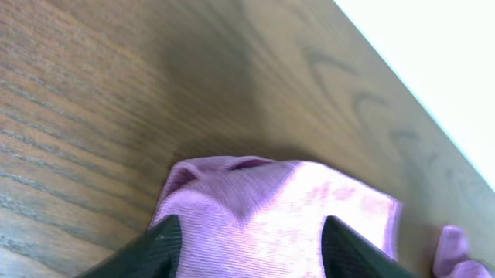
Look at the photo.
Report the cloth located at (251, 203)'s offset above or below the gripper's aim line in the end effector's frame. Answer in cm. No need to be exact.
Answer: Down 4 cm.
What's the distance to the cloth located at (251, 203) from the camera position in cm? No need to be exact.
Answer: 16 cm.
